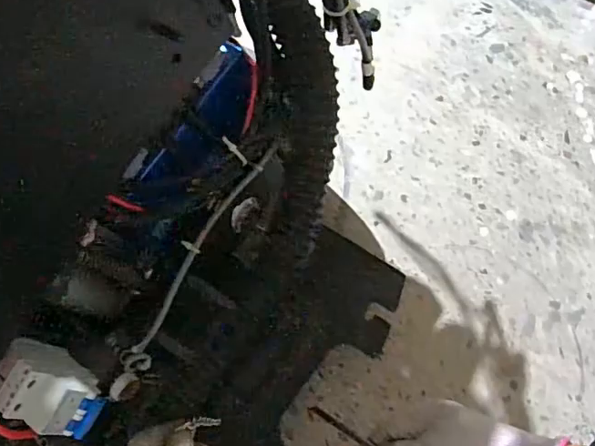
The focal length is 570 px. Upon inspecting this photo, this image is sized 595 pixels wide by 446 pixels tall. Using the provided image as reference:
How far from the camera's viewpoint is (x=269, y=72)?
1.306 ft

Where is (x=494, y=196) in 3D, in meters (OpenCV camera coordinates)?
(0.208, -0.033, 0.571)

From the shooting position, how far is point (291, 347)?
452 millimetres

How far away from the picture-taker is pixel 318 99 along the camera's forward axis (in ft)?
1.343

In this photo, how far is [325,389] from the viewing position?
547 mm

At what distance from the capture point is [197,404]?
431 millimetres

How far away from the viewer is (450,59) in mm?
633

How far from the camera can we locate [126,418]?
42.0 cm

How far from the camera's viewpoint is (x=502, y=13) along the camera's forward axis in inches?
25.41

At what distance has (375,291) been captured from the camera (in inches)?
18.34
